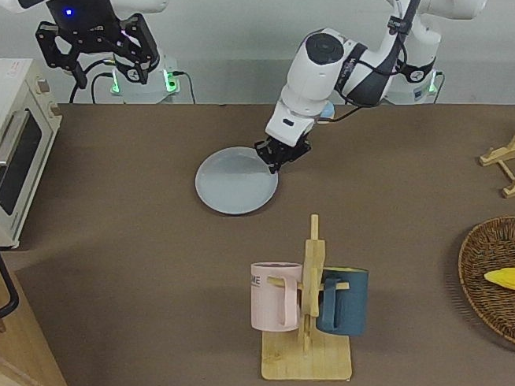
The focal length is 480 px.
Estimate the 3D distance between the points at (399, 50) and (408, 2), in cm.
8.2
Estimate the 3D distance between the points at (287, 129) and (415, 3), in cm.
31.8
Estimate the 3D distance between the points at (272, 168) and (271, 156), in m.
0.04
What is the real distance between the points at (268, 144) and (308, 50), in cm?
24.7
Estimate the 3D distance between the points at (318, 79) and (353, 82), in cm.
9.6
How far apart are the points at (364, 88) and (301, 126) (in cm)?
13.7
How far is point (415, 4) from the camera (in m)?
0.86
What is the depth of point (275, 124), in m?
0.91
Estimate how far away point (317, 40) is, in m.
0.84
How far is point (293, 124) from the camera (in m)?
0.91
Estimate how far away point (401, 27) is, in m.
0.87
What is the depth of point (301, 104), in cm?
89.2
